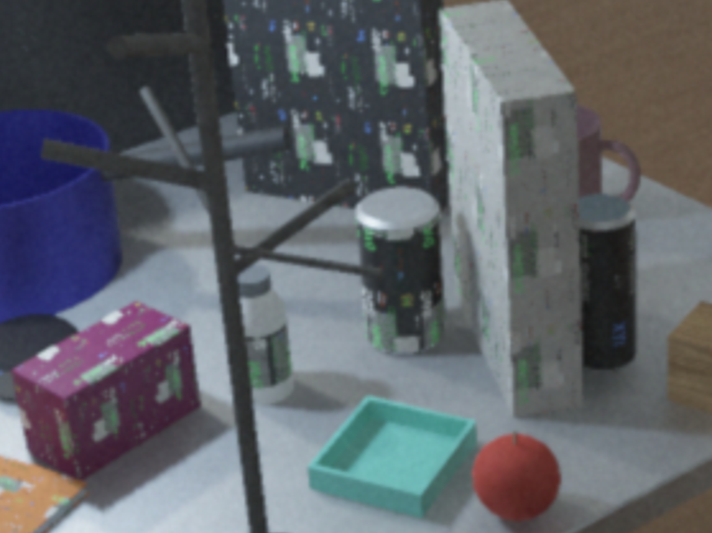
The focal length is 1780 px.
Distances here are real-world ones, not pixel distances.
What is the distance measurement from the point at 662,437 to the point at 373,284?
256 mm

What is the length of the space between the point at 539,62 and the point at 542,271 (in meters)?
0.152

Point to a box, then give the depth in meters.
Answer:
(514, 205), 1.268 meters

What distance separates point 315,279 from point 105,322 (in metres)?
0.246

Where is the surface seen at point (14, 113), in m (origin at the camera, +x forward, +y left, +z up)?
(1.642, 0.318, 0.142)

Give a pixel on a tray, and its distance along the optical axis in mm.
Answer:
(394, 455), 1321 mm

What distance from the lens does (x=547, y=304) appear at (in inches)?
51.70

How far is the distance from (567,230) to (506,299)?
7.0 cm

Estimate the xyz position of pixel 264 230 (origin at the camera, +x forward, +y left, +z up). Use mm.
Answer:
(1645, 85, 33)

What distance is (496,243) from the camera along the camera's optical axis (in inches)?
51.80

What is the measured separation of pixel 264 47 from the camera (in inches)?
63.86

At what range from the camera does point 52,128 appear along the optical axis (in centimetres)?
164.2

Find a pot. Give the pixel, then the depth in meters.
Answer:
(19,240), 1.491 meters

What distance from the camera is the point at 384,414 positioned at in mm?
1357

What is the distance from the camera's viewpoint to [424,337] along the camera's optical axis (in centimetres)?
143.6

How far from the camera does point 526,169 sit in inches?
49.44

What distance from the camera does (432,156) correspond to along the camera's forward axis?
160.7 cm
